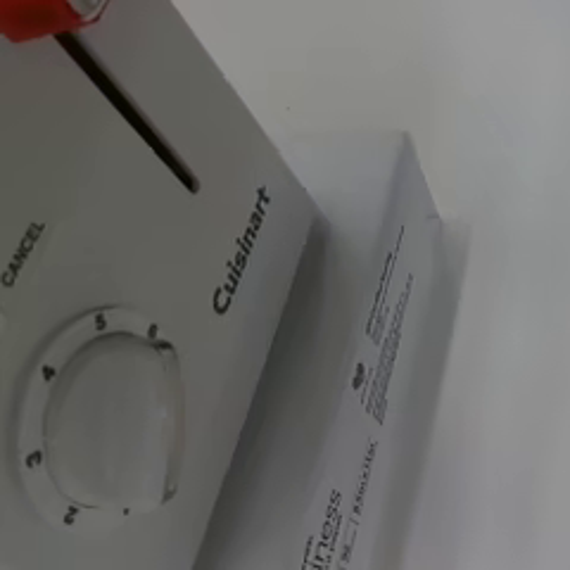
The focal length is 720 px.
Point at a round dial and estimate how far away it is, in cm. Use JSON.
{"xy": [100, 414], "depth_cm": 16.3}
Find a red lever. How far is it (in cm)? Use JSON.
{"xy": [24, 17], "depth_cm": 13.5}
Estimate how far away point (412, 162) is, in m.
0.276
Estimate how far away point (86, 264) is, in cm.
16.1
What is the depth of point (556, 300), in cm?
27.7
